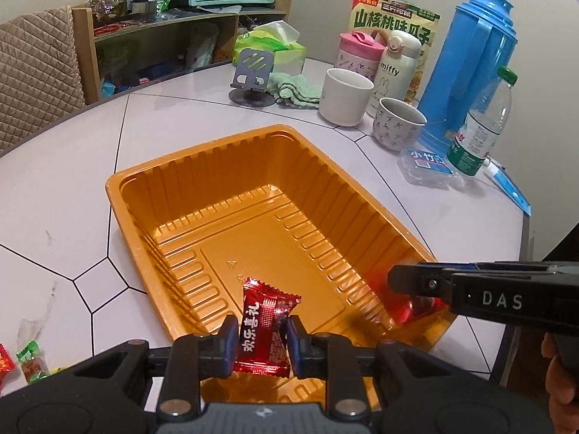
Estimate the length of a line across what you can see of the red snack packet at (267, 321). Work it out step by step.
Real size ≈ 4.7 cm
Opposite edges: (260, 374), (273, 287)
Size in pixels = sqrt((273 - 260)^2 + (374 - 287)^2) = 88 px
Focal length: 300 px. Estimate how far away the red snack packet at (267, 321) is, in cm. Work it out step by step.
Distance from the camera = focal length * real size / size in pixels = 300 * 4.7 / 88 = 16.0 cm
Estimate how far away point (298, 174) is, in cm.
32.5
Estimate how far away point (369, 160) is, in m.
0.427
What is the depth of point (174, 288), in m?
0.235
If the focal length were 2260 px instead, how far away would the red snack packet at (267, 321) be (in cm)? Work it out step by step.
Distance from the camera = focal length * real size / size in pixels = 2260 * 4.7 / 88 = 120.7 cm
